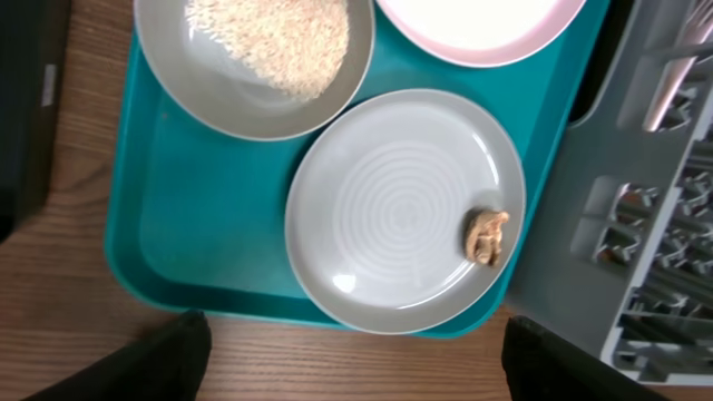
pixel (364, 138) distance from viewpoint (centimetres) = 25
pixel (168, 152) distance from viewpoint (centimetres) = 23
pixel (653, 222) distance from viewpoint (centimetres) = 22
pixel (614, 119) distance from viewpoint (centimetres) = 25
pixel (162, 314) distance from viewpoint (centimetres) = 26
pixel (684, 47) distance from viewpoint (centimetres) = 22
